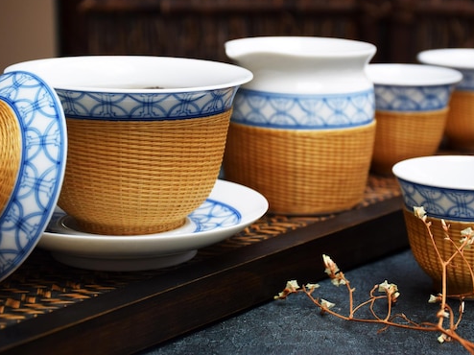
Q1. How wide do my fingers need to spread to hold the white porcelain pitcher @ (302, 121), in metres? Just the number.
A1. 0.086

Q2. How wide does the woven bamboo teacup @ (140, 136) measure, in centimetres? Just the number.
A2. 9.6

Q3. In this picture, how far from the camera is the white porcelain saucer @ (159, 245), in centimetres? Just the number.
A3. 51.6

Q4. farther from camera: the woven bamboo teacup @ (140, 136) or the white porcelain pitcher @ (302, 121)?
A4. white porcelain pitcher

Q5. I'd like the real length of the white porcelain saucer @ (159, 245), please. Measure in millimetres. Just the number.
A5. 97

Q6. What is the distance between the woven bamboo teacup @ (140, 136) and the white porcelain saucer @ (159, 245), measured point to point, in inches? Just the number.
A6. 1.8

